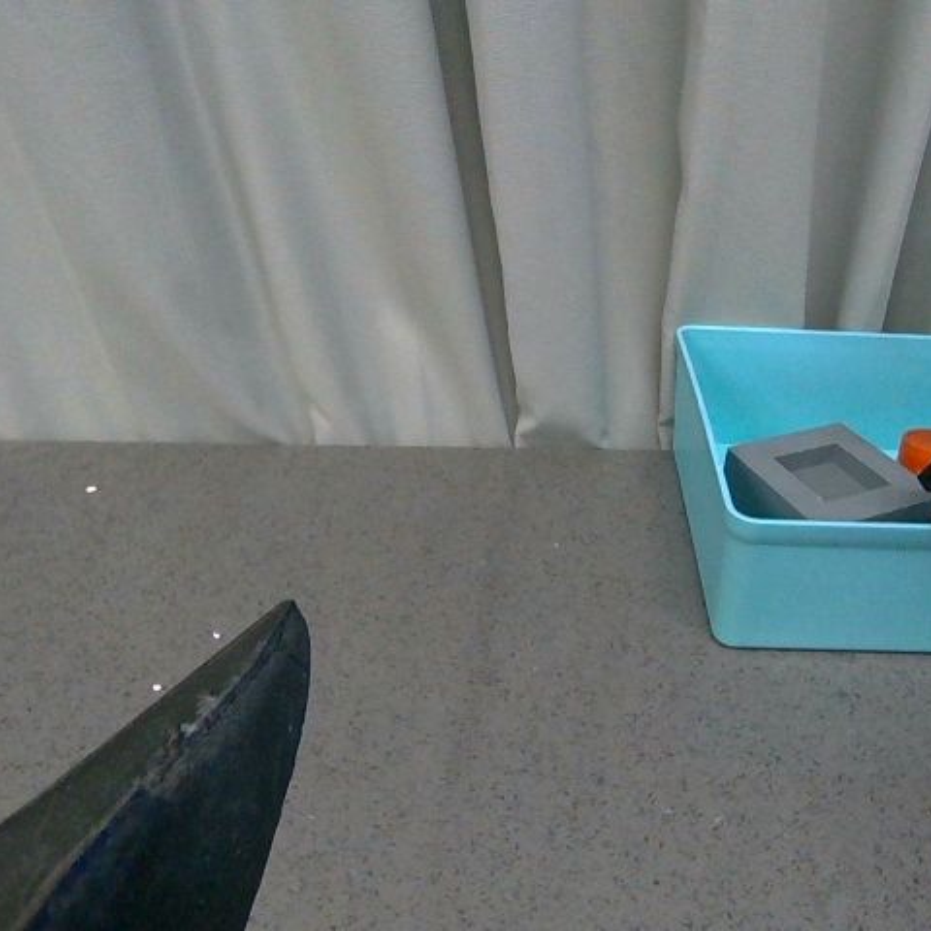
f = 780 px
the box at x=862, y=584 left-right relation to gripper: right
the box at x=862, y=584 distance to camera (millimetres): 413
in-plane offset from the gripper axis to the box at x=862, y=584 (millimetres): right by 157 and down by 189
